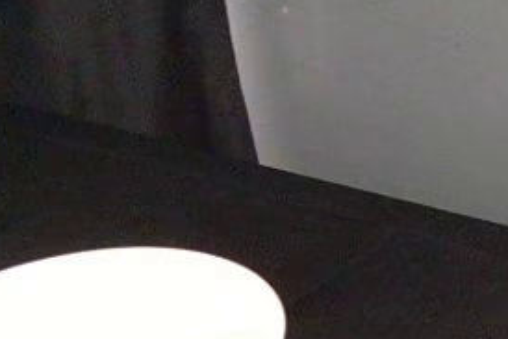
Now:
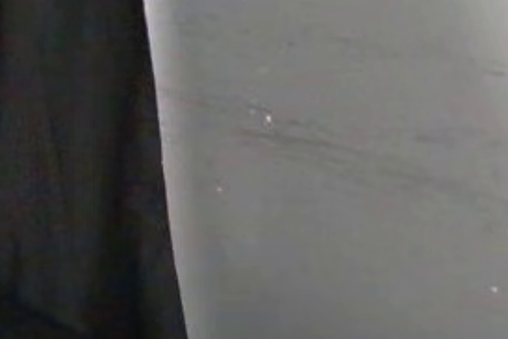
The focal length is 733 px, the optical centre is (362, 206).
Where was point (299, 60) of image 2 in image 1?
out of view
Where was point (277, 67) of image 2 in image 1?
out of view
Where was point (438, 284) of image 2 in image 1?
out of view
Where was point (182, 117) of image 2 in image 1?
out of view
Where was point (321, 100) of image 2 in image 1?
out of view
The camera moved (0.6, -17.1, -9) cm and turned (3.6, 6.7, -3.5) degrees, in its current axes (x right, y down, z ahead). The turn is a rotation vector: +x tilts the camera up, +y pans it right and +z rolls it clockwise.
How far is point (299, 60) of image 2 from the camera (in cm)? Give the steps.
Match in image 1: out of view, so can't triangulate
Depth ≈ 86.3 cm
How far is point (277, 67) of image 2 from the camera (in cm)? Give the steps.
Match in image 1: out of view, so can't triangulate
Depth ≈ 88.4 cm
